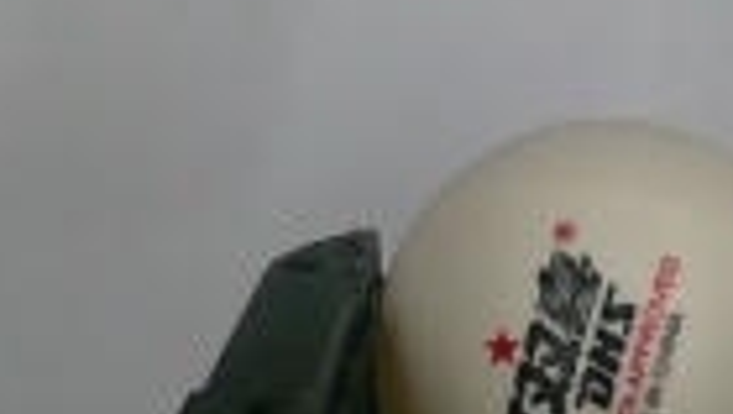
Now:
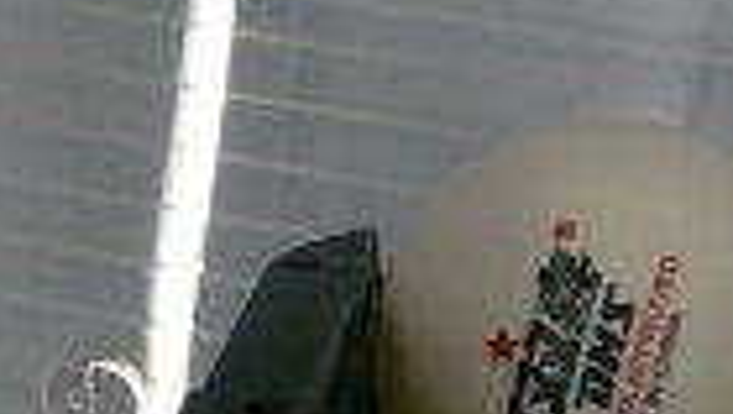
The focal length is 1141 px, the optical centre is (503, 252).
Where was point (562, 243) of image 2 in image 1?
moved
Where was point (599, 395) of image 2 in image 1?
moved
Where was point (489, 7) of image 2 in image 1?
out of view
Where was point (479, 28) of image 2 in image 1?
out of view
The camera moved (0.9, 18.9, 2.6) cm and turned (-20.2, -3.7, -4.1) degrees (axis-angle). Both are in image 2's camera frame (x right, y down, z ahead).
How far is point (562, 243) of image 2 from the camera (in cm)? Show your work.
In image 1: it moved, so can't triangulate
Depth ≈ 8.0 cm
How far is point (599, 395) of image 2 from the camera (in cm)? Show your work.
In image 1: it moved, so can't triangulate
Depth ≈ 7.8 cm
